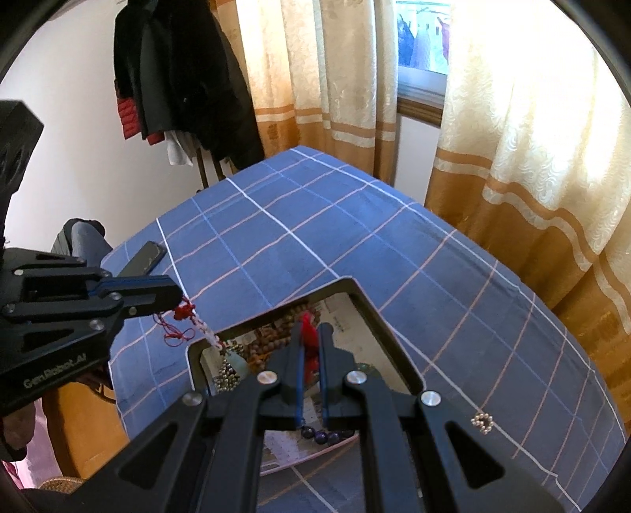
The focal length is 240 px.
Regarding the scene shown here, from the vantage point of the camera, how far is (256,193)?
17.92 inches

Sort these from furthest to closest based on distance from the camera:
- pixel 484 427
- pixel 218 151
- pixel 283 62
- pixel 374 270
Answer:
1. pixel 218 151
2. pixel 283 62
3. pixel 374 270
4. pixel 484 427

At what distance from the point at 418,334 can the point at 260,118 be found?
42.71 inches

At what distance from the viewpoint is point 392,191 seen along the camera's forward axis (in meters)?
0.411

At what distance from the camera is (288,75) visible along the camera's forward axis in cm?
76.1

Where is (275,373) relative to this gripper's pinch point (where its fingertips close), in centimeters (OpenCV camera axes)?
(-1.3, 0.1, -4.8)

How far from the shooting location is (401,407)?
0.221 feet

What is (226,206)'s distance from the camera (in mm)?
442

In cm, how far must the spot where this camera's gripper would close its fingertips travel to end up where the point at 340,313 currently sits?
15.8

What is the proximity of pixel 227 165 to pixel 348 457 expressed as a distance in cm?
134.4

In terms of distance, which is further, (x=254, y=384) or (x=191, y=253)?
(x=191, y=253)

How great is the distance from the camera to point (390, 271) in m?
0.310

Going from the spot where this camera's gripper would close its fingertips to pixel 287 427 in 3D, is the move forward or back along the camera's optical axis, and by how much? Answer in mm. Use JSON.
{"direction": "back", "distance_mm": 62}

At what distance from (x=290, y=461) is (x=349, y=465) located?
0.192 ft

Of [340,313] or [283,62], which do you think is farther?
[283,62]

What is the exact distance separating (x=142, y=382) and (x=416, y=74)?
1031 millimetres

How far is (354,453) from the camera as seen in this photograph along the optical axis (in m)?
0.185

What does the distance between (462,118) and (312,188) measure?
1.426ft

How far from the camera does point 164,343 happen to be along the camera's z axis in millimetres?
274

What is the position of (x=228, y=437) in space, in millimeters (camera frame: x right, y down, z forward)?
(-22, 45, 51)

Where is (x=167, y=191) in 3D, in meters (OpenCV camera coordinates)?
(-0.872, -0.483, 1.260)

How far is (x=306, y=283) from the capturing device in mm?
314

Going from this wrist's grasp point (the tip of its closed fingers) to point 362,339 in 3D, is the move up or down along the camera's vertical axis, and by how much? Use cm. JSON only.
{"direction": "down", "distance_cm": 4.3}

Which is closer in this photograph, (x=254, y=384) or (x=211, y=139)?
(x=254, y=384)

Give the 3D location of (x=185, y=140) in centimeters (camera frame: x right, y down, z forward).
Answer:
(-54.3, -57.3, 86.4)

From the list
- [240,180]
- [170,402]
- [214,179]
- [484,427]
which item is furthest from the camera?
[214,179]

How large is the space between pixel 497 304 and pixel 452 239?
123 millimetres
